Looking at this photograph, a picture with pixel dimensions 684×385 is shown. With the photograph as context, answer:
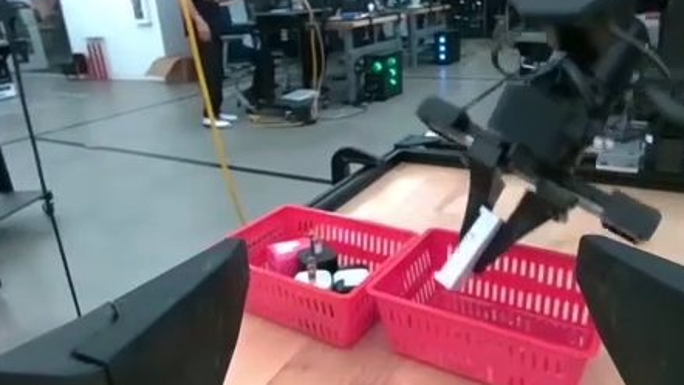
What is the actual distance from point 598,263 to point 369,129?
158.29 inches

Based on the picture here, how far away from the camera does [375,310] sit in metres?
0.397

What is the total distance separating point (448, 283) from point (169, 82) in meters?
6.569

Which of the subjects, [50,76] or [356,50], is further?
[50,76]

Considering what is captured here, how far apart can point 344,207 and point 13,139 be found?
4594 millimetres

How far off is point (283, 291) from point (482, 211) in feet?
0.539

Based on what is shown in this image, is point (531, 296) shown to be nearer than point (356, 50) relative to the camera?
Yes

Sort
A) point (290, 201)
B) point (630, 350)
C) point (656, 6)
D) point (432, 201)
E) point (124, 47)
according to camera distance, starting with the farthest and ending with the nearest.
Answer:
point (124, 47), point (290, 201), point (432, 201), point (656, 6), point (630, 350)

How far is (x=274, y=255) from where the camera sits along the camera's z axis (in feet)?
1.498

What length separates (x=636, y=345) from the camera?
3.38 inches

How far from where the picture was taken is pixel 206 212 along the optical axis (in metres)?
2.782

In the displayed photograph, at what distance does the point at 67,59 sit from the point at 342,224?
688.1cm

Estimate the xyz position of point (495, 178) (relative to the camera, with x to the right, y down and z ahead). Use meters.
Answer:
(0.109, -0.010, 0.351)

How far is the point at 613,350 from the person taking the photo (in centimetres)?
9.3

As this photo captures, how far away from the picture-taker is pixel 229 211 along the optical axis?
2.760m

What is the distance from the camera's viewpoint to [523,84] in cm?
31.9

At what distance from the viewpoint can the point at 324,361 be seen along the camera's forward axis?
376 mm

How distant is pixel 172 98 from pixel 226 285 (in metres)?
5.929

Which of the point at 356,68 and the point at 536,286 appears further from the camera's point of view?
the point at 356,68

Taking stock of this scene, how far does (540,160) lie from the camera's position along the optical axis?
0.313 meters

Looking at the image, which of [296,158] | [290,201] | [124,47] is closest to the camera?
[290,201]

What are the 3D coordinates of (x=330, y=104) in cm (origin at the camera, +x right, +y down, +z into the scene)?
(-11.1, -88.2, 498.4)

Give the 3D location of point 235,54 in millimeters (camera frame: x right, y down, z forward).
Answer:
(-1048, -1370, 4965)
